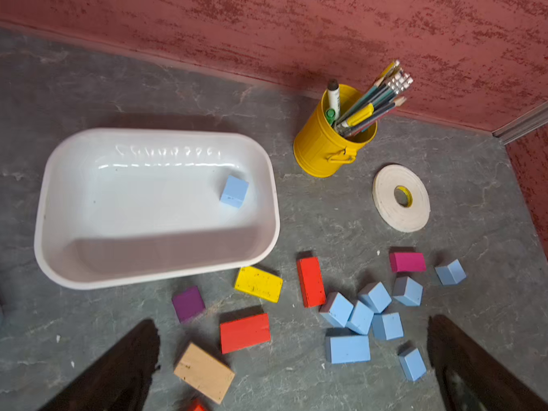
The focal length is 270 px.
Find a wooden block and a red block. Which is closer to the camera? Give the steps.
Wooden block: pixel (200, 369), depth ≈ 29.0 cm
Red block: pixel (246, 332), depth ≈ 33.2 cm
Comparison: 29.0 < 33.2
Answer: wooden block
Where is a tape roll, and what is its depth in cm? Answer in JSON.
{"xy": [405, 217], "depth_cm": 49.5}
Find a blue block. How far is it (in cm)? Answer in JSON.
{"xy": [373, 295], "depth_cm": 39.4}
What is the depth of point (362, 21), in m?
0.42
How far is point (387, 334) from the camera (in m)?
0.38
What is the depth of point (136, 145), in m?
0.34
